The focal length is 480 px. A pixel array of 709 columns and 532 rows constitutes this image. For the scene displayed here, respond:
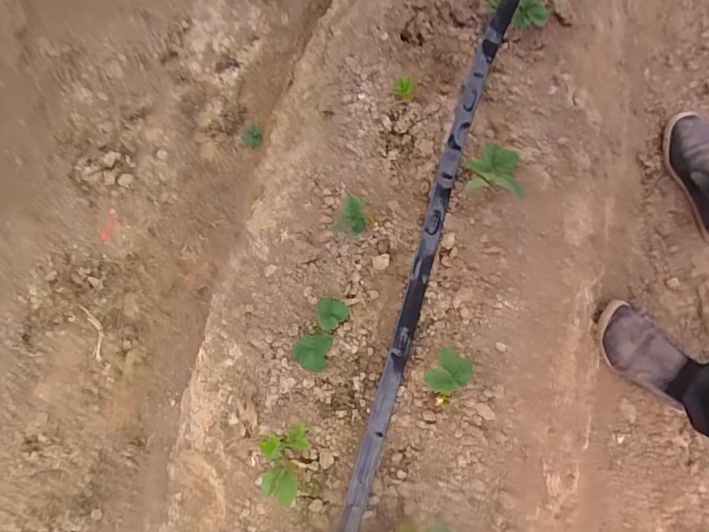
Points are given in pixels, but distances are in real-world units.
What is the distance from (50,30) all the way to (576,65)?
107.1 cm

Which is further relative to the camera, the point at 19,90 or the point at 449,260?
the point at 19,90

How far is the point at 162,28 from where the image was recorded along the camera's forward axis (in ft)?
3.632

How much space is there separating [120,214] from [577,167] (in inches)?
34.27

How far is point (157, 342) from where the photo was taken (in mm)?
926

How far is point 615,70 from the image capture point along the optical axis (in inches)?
31.44

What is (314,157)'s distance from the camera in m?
0.674

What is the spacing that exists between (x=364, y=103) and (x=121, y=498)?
30.90 inches

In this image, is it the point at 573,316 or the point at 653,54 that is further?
the point at 653,54

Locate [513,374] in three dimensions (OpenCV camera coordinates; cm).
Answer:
(19.0, 12.9, 56.9)

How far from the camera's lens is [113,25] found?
109.0 centimetres

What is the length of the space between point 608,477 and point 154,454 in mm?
813

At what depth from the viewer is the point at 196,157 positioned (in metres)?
1.024

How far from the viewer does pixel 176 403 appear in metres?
0.859

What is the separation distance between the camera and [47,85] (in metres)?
1.012

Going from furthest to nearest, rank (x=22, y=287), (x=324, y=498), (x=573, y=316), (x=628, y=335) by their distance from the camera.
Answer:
(x=22, y=287) → (x=628, y=335) → (x=573, y=316) → (x=324, y=498)

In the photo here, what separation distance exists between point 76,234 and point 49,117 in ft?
0.837

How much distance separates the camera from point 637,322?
853 millimetres

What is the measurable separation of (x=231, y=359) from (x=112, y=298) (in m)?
0.444

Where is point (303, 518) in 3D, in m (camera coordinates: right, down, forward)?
(-0.059, 0.292, 0.561)

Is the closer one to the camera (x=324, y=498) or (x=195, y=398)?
(x=324, y=498)

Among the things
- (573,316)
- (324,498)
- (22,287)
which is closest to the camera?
(324,498)

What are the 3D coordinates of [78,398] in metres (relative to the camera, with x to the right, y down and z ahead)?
(-0.530, 0.254, 0.928)
